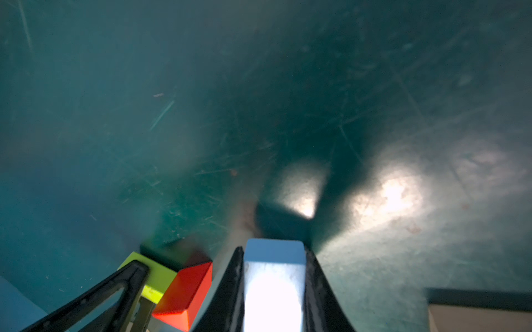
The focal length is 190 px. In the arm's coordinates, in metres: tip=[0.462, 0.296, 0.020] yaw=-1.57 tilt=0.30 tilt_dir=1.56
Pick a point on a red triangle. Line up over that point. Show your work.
Red triangle: at (184, 293)
Spot straight below the gripper: (274, 269)
Offset right in the picture ≈ -0.051 m
Offset up in the picture ≈ -0.029 m
Picture right, in the arm's axes = (cos(yaw), sin(yaw)) = (cos(-1.57), sin(-1.57)) = (0.001, -1.000)
Picture up, in the arm's axes = (-sin(yaw), cos(yaw)) = (1.000, 0.001)
Move = offset right * picture right + offset up * picture up = -0.051 * (0.001, -1.000) + (-0.029) * (1.000, 0.001) = (-0.029, 0.051) m
Target = tip + move = (0.462, 0.296) + (-0.029, 0.051) = (0.433, 0.347) m
Length of the move = sqrt((-0.029)^2 + 0.051^2) = 0.059 m
Lined up already (within 0.02 m)? 0.059 >= 0.02, so no
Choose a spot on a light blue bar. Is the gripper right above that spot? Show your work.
Light blue bar: at (275, 284)
Spot straight below the gripper: (274, 269)
Offset right in the picture ≈ 0.003 m
Offset up in the picture ≈ 0.008 m (as if seen from straight overhead; perspective puts the point's pixel below the landing spot)
Picture right, in the arm's axes = (cos(yaw), sin(yaw)) = (cos(-1.57), sin(-1.57)) = (0.001, -1.000)
Picture up, in the arm's axes = (-sin(yaw), cos(yaw)) = (1.000, 0.001)
Move = offset right * picture right + offset up * picture up = 0.003 * (0.001, -1.000) + 0.008 * (1.000, 0.001) = (0.008, -0.003) m
Target = tip + move = (0.462, 0.296) + (0.008, -0.003) = (0.470, 0.293) m
Length of the move = sqrt(0.008^2 + (-0.003)^2) = 0.009 m
Lined up (within 0.02 m)? 0.009 < 0.02, so yes
